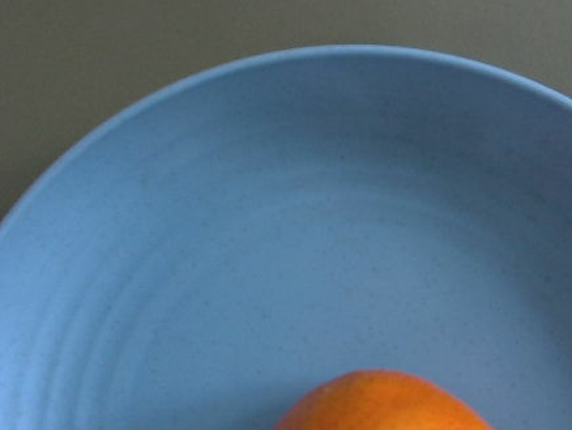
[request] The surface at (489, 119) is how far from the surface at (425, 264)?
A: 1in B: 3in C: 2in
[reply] C: 2in
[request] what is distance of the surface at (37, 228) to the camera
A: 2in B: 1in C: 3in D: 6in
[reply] D: 6in
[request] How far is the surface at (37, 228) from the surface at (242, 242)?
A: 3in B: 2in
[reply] B: 2in
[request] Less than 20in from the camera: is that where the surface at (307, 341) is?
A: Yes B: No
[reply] A: Yes
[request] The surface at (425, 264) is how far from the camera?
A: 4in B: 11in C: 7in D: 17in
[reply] C: 7in
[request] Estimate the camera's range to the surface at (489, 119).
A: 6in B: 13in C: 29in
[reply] A: 6in
